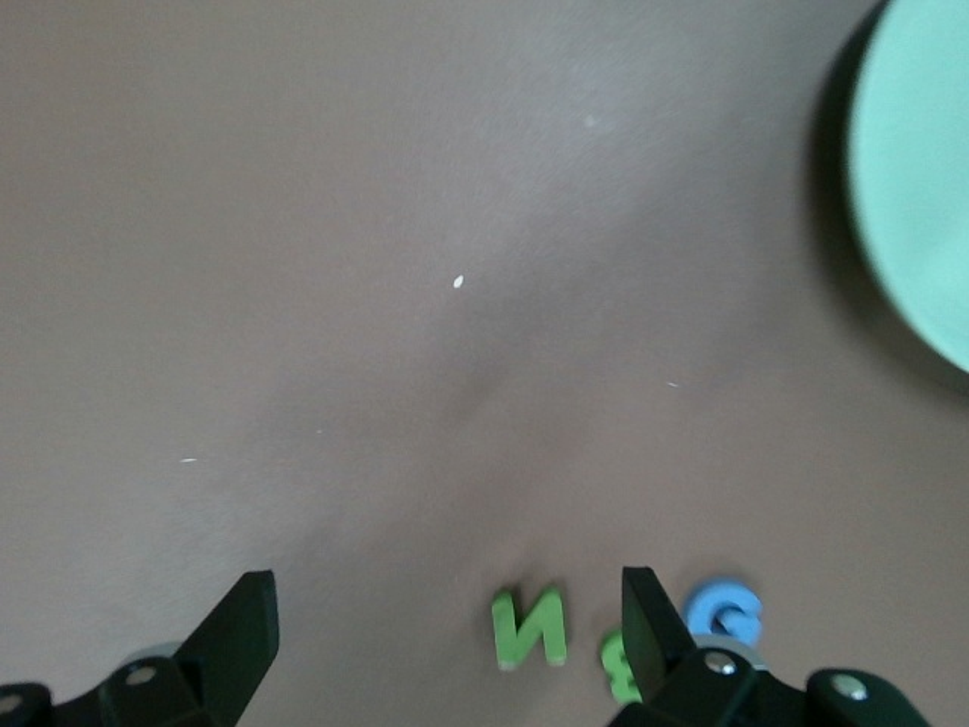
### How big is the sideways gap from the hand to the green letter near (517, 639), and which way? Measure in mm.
right by 24 mm

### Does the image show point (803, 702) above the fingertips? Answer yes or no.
no

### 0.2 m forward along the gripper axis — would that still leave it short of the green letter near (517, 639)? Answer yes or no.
no

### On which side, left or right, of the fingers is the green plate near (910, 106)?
right

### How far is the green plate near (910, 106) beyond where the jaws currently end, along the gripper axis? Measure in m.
approx. 0.081 m

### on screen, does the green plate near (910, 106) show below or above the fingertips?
above

